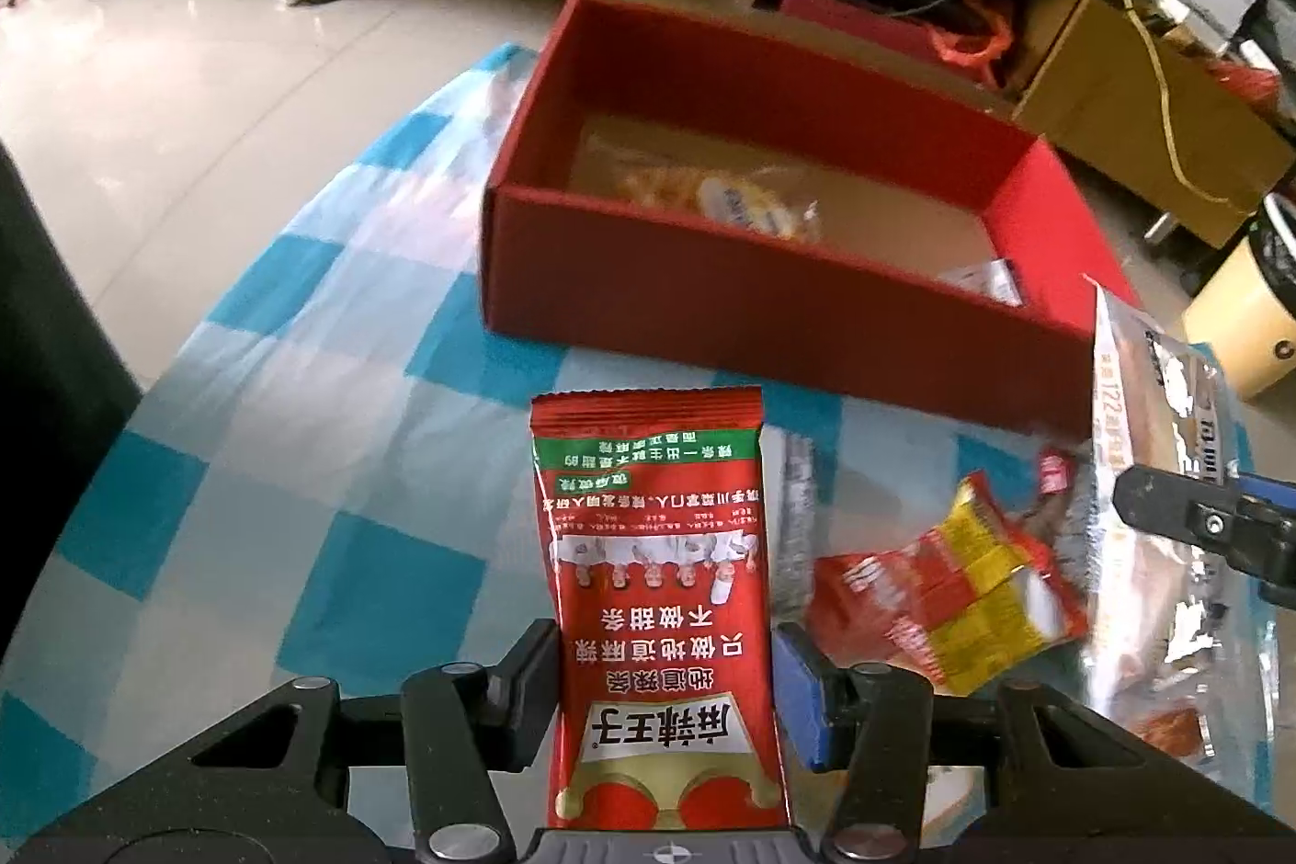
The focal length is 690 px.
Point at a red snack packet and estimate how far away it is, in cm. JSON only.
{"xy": [650, 495], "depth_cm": 16.0}
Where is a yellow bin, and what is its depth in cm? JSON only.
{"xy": [1242, 338], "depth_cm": 76.8}
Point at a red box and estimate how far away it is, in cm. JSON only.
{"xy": [926, 180], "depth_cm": 36.3}
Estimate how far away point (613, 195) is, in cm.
29.0
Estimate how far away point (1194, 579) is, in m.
0.175
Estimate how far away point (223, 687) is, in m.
0.173
